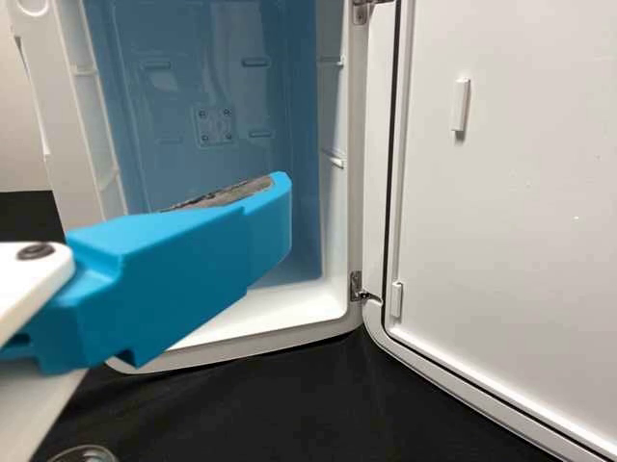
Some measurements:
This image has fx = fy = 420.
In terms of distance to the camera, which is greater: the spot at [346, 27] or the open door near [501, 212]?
the spot at [346, 27]
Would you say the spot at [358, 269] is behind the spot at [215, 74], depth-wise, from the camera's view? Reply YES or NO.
NO
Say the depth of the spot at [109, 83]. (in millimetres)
approx. 473 mm
